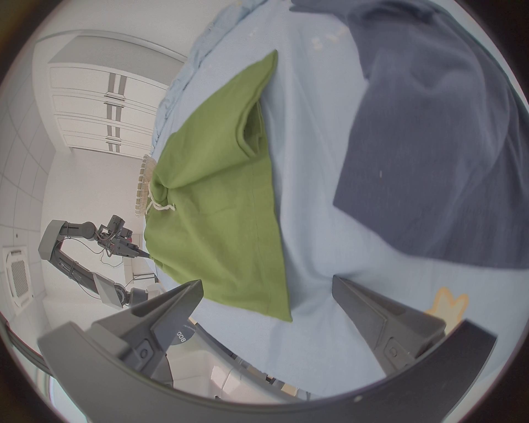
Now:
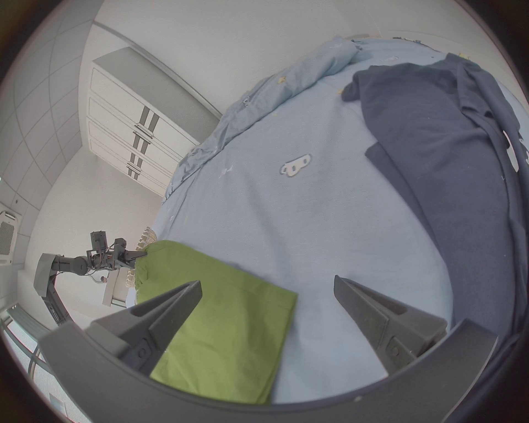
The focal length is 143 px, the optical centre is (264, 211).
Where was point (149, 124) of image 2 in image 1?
[118, 88]
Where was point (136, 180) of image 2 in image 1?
[119, 152]
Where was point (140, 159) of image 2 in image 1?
[118, 128]
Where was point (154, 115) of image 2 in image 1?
[121, 77]
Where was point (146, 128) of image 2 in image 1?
[116, 94]
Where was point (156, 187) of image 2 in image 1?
[140, 152]
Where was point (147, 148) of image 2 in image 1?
[122, 113]
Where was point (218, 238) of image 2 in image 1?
[209, 90]
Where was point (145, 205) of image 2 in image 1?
[136, 174]
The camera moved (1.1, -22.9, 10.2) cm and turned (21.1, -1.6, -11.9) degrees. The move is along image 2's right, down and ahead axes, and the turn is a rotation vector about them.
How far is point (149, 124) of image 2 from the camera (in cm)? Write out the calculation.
In image 1: (118, 88)
Lens distortion: too large to triangulate
Depth by eye ≈ 99.2 cm
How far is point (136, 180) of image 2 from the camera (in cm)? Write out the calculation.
In image 1: (119, 152)
Lens distortion: too large to triangulate
Depth by eye ≈ 179.7 cm
